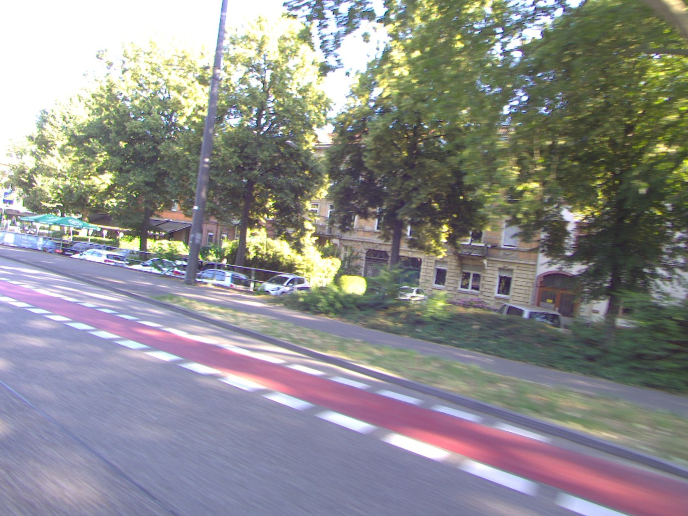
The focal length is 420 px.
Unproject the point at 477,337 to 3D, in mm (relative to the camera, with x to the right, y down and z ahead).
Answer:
(2960, 1688, 9195)

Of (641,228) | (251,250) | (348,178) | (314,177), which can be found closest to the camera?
(641,228)

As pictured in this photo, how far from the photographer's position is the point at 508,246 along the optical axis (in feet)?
105

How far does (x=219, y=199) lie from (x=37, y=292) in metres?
15.2

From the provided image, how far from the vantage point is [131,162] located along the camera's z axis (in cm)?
3163

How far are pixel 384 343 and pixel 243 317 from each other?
3420 millimetres

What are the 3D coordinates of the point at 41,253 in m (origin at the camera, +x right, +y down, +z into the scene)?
(-16.44, -0.19, 23.81)

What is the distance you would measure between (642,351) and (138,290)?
496 inches

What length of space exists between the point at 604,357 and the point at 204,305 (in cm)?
919

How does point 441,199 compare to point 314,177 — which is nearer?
point 441,199

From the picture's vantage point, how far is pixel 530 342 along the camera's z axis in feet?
28.2

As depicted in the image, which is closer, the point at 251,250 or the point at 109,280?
the point at 109,280

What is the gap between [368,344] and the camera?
8.06 metres

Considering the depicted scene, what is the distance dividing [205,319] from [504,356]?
6357 mm

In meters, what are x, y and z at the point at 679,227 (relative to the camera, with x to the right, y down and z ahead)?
(12.54, -1.10, 15.37)

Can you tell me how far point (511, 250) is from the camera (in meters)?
31.5

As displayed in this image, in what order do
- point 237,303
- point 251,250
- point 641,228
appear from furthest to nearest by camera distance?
point 251,250 → point 641,228 → point 237,303

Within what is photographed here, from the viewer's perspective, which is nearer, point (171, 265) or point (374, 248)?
point (171, 265)

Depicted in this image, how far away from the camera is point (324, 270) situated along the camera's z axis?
108 ft

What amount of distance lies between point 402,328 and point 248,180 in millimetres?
20950

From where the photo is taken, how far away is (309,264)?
109 feet

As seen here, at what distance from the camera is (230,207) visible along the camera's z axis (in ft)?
82.2

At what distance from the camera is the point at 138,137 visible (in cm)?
3138
